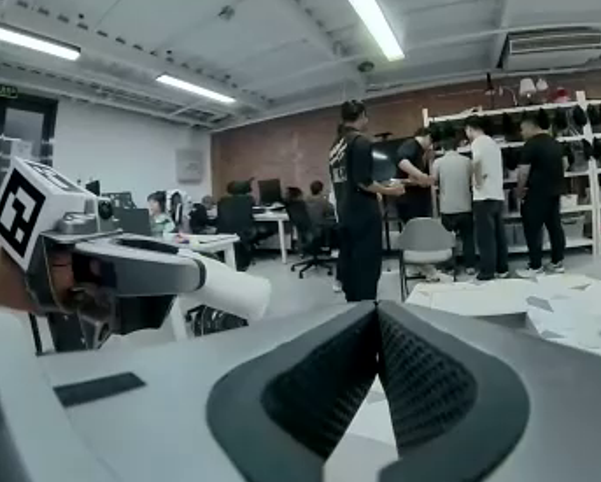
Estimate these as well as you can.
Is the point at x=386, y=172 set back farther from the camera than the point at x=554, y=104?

Yes.

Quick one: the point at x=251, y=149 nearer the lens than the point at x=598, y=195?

No.

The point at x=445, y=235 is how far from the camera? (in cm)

Approx. 190 cm.

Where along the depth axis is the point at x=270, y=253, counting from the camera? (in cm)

Approx. 509 cm.

